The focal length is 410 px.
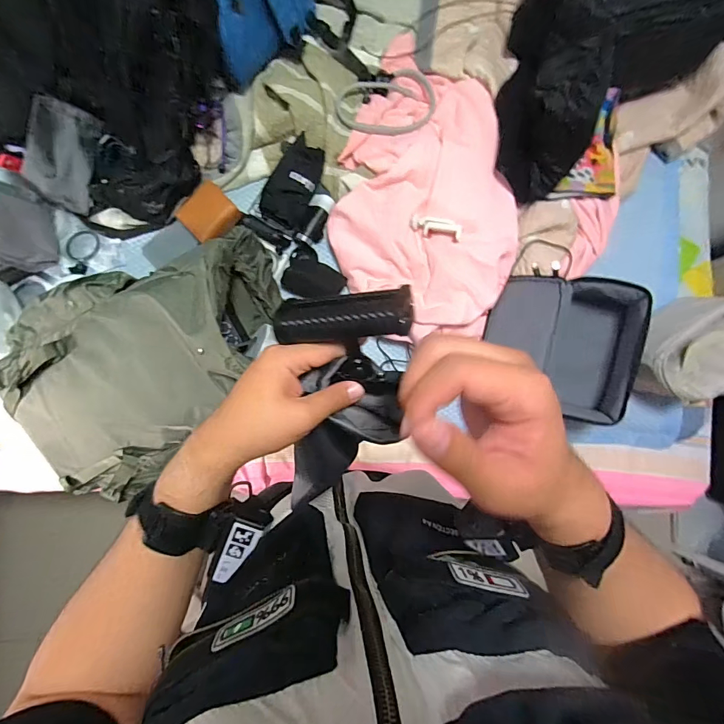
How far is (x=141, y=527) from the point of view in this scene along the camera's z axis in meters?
0.31

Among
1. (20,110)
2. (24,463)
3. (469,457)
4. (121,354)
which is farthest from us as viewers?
(24,463)

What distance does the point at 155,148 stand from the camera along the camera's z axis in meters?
0.78

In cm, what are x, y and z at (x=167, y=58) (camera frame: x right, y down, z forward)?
(-31.4, -49.2, 65.9)

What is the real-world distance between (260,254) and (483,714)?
2.341 ft

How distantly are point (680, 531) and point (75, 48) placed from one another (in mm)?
2124

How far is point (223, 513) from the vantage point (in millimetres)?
326

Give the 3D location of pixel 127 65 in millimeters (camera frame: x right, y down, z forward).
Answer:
(-386, -487, 670)

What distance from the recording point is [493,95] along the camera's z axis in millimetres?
793

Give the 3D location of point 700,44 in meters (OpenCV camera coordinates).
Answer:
(0.666, -0.624, 0.800)

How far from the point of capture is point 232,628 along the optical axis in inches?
10.65

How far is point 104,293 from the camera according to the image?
67.1 centimetres

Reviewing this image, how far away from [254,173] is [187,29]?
27.2 cm

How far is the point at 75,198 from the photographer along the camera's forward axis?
806 millimetres

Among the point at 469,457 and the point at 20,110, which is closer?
the point at 469,457

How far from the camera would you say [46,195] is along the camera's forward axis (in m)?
0.79

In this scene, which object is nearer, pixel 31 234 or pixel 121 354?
pixel 121 354

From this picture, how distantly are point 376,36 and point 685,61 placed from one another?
2.116 feet

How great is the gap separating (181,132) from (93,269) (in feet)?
1.10

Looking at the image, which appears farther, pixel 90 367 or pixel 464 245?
pixel 464 245

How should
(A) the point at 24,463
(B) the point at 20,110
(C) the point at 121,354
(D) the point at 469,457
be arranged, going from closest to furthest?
1. (D) the point at 469,457
2. (C) the point at 121,354
3. (B) the point at 20,110
4. (A) the point at 24,463

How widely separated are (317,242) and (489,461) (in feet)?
2.54

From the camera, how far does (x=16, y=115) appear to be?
0.73 metres
